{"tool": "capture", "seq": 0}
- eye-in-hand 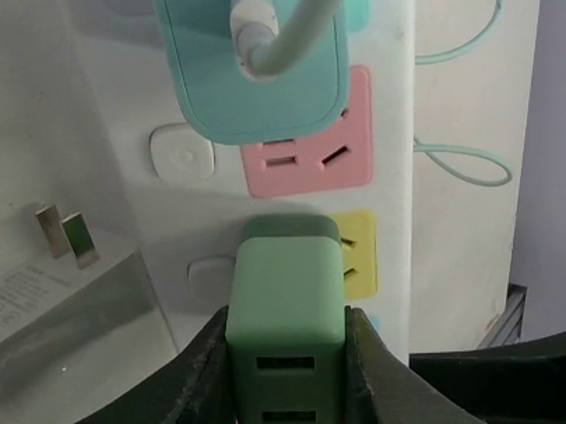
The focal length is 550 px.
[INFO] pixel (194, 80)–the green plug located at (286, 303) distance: 52 millimeters
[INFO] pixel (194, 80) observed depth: 113 millimeters
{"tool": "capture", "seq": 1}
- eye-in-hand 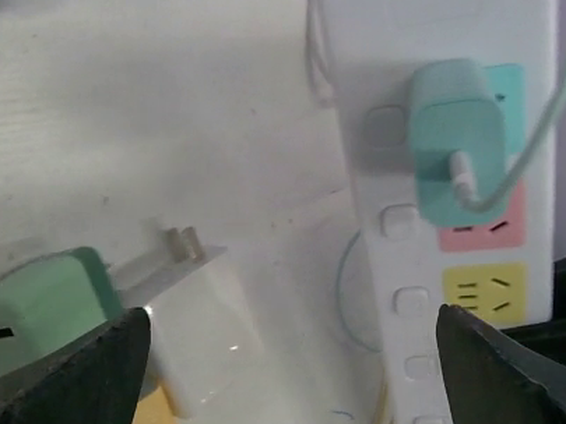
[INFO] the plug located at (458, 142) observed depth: 161 millimeters
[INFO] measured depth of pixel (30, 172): 216 millimeters
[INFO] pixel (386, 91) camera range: 189 millimeters
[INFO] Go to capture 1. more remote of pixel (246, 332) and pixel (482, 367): pixel (246, 332)
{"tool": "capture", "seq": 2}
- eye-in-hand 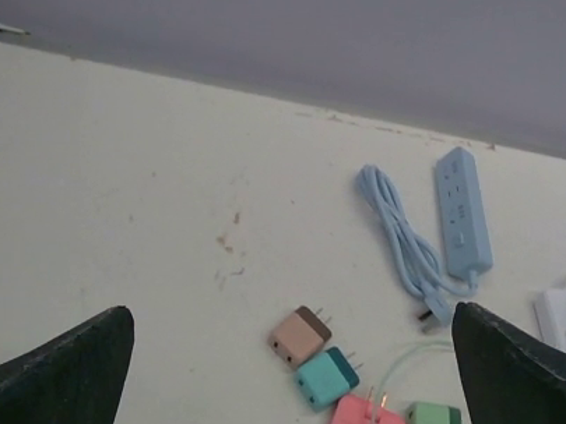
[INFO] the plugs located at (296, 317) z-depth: 500 millimeters
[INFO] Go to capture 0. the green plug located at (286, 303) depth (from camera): 123 millimeters
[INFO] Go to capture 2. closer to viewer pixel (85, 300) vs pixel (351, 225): pixel (85, 300)
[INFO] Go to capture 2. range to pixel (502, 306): 586 millimeters
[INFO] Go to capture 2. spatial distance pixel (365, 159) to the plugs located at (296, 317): 259 millimeters
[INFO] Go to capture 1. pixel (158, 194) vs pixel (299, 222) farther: pixel (299, 222)
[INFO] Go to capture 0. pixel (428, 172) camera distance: 379 millimeters
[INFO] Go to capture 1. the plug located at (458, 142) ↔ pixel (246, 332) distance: 139 millimeters
